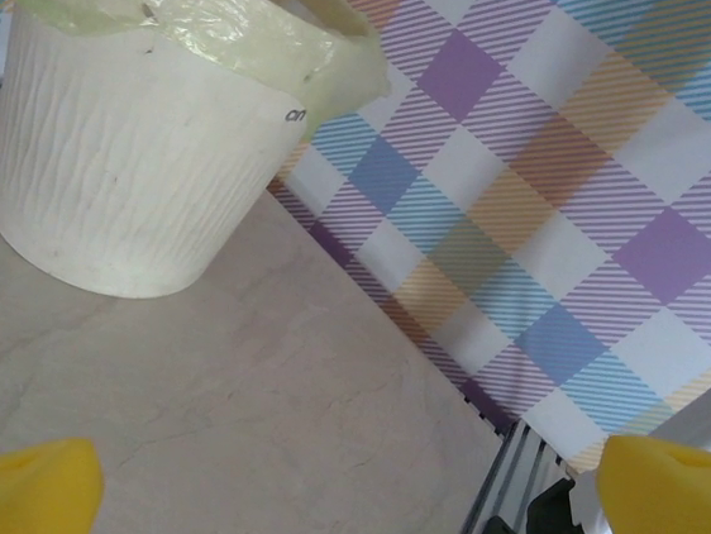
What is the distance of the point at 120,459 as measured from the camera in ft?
1.157

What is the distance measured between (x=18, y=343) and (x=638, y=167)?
2.177 feet

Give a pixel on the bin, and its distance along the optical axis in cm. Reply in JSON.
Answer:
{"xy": [111, 161], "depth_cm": 34.8}

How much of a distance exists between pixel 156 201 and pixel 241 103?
105mm

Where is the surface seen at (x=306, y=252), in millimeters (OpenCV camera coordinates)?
(-69, -20, 706)

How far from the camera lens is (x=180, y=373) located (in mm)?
436

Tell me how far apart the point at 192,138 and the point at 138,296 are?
0.188 metres

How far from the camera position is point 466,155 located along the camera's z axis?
27.35 inches

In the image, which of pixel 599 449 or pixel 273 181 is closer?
pixel 599 449

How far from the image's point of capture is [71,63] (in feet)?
1.023

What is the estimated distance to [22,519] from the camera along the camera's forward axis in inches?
2.76

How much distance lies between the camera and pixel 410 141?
0.729 m

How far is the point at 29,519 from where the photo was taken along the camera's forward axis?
2.82 inches

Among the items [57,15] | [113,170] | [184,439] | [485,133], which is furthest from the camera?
[485,133]

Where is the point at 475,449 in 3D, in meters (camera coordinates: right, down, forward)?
(0.148, 0.226, 0.612)

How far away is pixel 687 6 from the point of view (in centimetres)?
54.9

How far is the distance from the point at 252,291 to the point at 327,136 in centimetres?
32.8

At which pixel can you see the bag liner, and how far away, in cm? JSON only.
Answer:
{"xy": [238, 34], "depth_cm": 29.8}

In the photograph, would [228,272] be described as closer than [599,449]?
Yes
